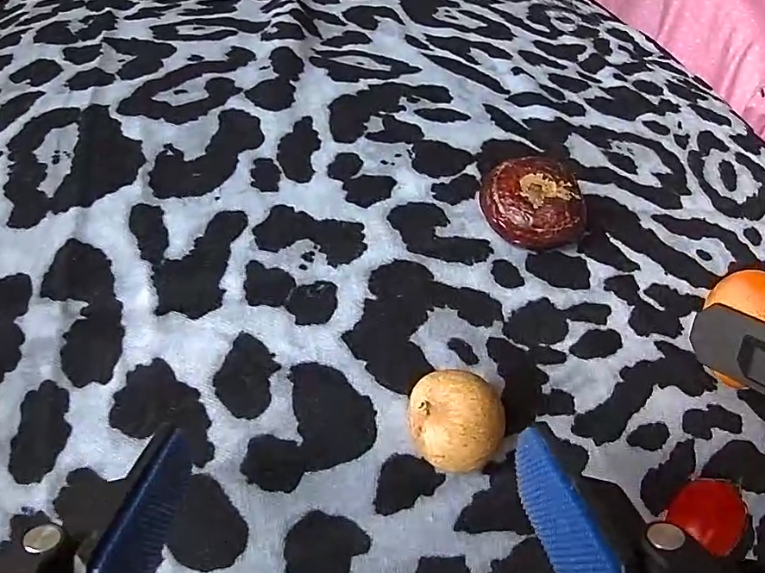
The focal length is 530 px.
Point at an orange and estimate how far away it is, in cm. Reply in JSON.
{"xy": [760, 295], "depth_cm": 12.8}
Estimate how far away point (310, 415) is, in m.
0.152
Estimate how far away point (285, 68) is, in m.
0.251
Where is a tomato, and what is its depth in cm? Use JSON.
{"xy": [707, 509], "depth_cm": 11.8}
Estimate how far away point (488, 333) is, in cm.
17.4
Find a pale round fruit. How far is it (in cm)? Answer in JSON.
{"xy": [453, 407], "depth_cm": 13.4}
